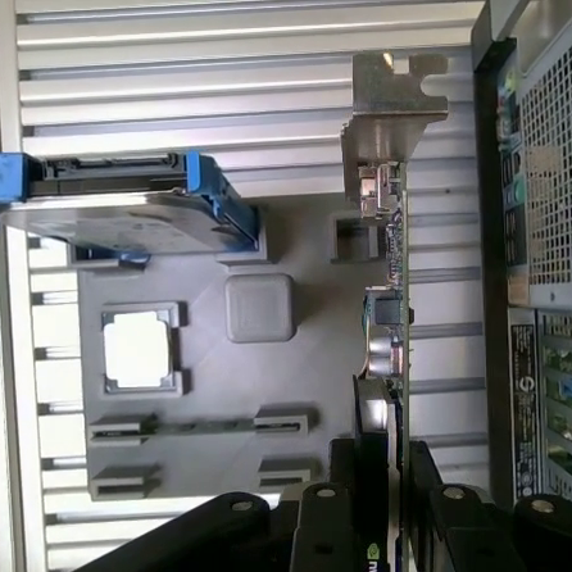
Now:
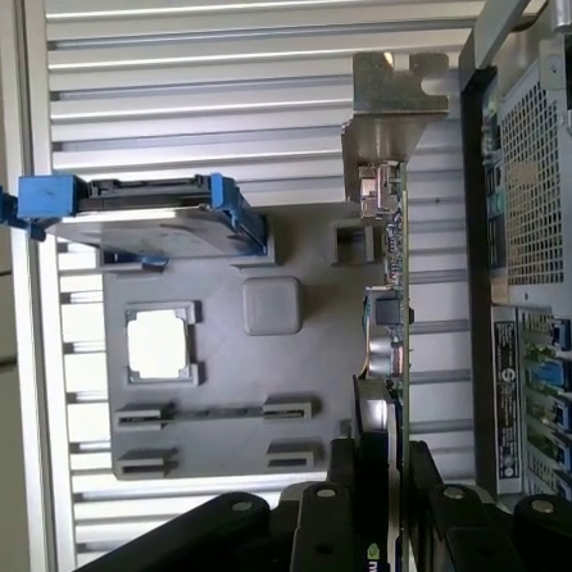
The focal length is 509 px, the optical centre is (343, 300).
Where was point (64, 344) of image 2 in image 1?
[36, 349]
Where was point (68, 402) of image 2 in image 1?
[40, 413]
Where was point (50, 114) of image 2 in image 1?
[20, 96]
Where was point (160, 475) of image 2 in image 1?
[140, 495]
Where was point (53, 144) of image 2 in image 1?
[23, 128]
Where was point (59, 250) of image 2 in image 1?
[30, 246]
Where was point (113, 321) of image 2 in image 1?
[88, 324]
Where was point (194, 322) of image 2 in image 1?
[178, 325]
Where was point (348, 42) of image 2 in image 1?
[349, 16]
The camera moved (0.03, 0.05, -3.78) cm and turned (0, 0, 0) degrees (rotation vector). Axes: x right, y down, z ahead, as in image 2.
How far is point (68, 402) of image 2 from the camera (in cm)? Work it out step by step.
In image 1: (40, 413)
Lens distortion: small
Corrected for the turn = (40, 413) rotated by (0, 0, 0) degrees = (40, 413)
Shift in x = 40 − 68 = -28 px
Pixels from centre = 40 − 343 = -303 px
Depth = (focal length × move right − pixels from centre × move ahead) / shift = (509 × 0.03 − (-303) × (-3.78)) / (-28) = (15.27 − 1145.34) / (-28) = -1130.07 / (-28) = 40.4 cm
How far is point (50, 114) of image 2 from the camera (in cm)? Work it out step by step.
In image 1: (20, 96)
Lens distortion: small
Corrected for the turn = (20, 96) rotated by (0, 0, 0) degrees = (20, 96)
Shift in x = 20 − 50 = -30 px
Pixels from centre = 20 − 343 = -323 px
Depth = (focal length × move right − pixels from centre × move ahead) / shift = (509 × 0.03 − (-323) × (-3.78)) / (-30) = (15.27 − 1220.94) / (-30) = -1205.67 / (-30) = 40.2 cm
